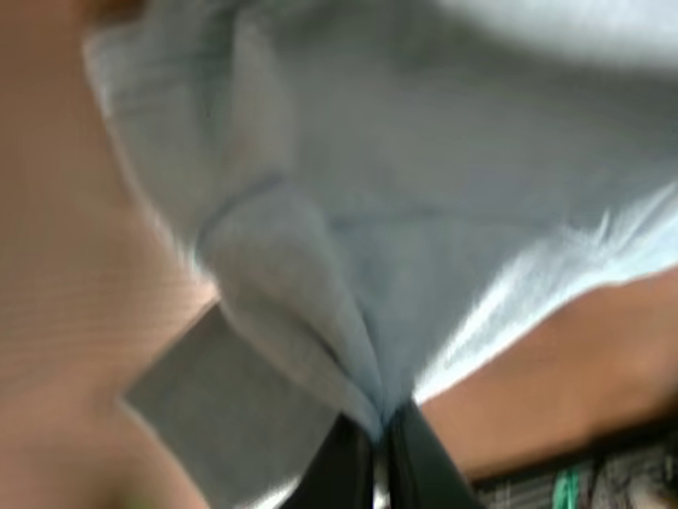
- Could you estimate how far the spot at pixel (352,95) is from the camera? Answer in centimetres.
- Approx. 22.3 cm
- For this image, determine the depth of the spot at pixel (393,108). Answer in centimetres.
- Approx. 22.7 cm
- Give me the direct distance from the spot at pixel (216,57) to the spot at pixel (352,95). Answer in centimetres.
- Approx. 6.3 cm
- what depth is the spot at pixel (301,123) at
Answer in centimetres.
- Approx. 22.3 cm
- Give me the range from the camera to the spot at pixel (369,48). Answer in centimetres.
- Approx. 21.9 cm
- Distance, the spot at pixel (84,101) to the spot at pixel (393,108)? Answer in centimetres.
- Approx. 13.9 cm
